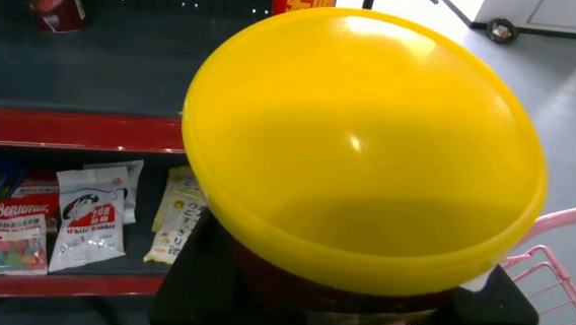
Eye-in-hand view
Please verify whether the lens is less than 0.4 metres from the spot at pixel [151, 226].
no
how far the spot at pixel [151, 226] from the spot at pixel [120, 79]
approx. 0.426 metres
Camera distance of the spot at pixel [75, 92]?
approx. 0.391 metres
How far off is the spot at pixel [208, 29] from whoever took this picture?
approx. 0.549 metres
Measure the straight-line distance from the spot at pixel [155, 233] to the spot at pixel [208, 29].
approx. 0.451 metres
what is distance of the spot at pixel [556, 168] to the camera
approx. 1.977 metres
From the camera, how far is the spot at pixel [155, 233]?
approx. 0.738 metres
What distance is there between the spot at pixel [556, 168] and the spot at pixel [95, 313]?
approx. 2.453 metres
